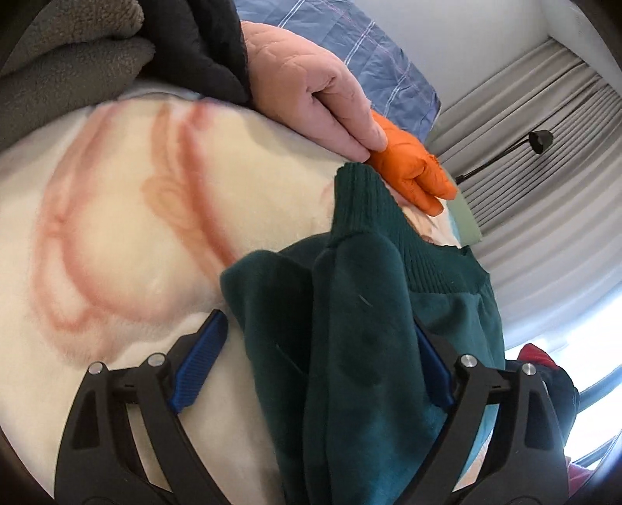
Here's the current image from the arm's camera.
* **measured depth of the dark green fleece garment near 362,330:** 0.075 metres.
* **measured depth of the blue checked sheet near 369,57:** 0.775 metres.
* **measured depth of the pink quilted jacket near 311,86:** 0.189 metres.
